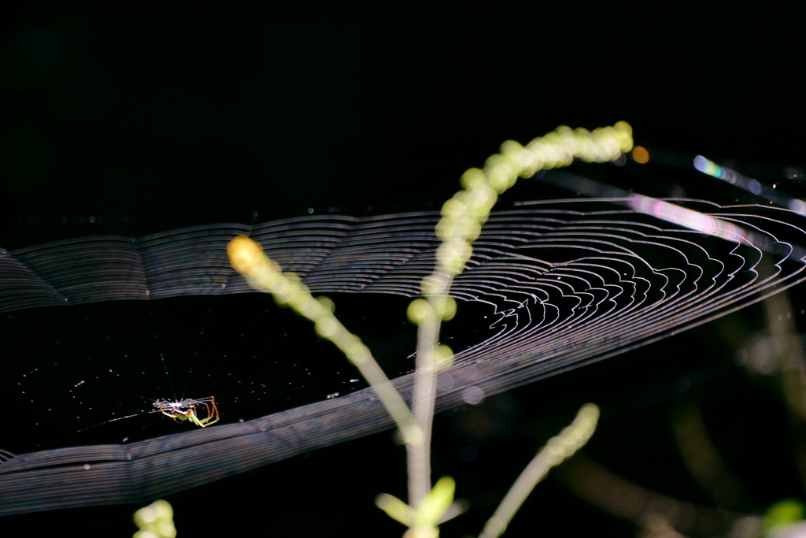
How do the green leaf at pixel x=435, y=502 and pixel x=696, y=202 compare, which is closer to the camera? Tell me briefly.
The green leaf at pixel x=435, y=502 is closer.
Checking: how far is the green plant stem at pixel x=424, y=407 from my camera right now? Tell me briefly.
The green plant stem at pixel x=424, y=407 sits about 9.2 centimetres away.
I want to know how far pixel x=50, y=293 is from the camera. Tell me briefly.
I'd estimate 13.5 centimetres.
